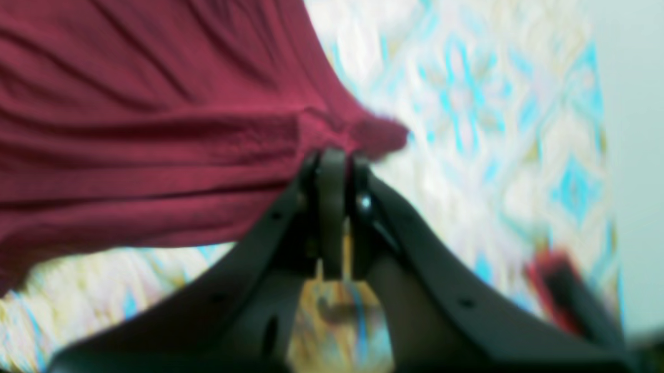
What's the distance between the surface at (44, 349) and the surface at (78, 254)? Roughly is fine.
I get 8 centimetres.

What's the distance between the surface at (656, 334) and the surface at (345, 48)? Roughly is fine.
I get 27 centimetres.

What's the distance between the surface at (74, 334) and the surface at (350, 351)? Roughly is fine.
I get 20 centimetres.

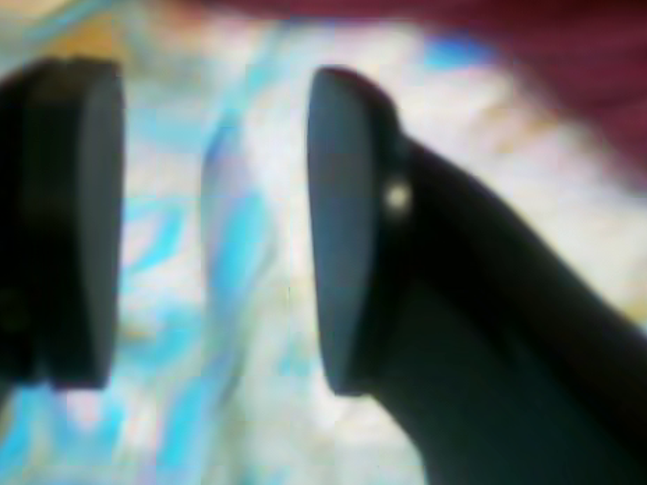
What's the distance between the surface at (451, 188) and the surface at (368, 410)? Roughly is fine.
I get 9 centimetres.

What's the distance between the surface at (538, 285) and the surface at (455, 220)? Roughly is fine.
I get 1 centimetre.

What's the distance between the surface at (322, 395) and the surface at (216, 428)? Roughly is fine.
I get 2 centimetres.

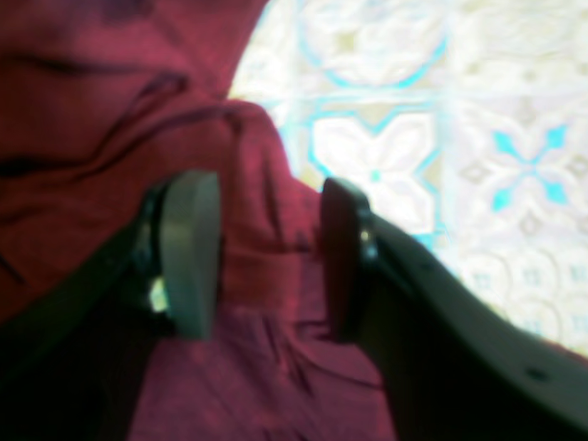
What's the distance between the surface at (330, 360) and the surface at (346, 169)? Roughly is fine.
I get 10 centimetres.

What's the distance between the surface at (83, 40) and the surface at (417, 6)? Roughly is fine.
I get 18 centimetres.

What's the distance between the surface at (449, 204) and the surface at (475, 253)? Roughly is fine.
I get 3 centimetres.

